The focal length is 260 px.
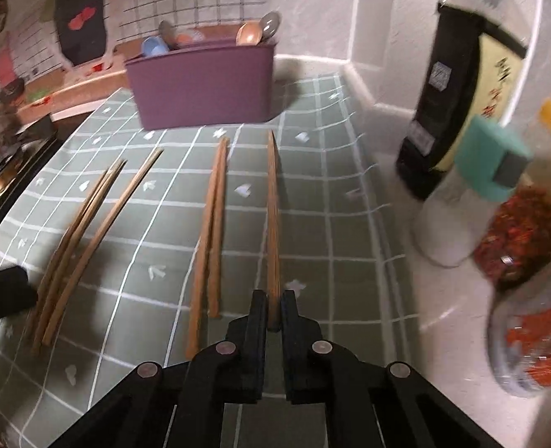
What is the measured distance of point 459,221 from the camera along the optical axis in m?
0.150

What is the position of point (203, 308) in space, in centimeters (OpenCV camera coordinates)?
(-4.7, 5.4, 15.4)

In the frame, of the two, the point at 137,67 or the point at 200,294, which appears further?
the point at 137,67

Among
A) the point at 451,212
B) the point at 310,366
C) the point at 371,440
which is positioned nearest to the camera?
the point at 371,440

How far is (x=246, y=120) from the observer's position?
303 mm

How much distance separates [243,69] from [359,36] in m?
0.203

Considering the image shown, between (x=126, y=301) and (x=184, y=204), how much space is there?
0.323ft

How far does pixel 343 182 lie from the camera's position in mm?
232

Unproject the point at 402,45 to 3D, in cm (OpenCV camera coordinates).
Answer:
(12.8, -18.2, 18.9)

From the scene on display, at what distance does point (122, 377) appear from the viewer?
119mm

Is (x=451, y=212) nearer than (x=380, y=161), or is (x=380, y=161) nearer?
(x=451, y=212)

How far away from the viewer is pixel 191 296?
15.9cm

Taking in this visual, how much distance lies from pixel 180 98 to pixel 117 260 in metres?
0.206

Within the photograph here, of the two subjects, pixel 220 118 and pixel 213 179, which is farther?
pixel 220 118

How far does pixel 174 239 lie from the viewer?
0.191 metres

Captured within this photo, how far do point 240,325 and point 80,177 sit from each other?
29.2cm

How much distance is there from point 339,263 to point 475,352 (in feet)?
0.443

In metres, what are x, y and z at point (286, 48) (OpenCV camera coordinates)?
(0.019, -0.304, 0.366)

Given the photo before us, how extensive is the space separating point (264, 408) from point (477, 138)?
8.03 inches

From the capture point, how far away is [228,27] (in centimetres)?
33.8

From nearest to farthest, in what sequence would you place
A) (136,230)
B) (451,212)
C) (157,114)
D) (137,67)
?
1. (451,212)
2. (136,230)
3. (137,67)
4. (157,114)

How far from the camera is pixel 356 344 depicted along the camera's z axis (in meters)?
0.137

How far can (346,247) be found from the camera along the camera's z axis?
185mm
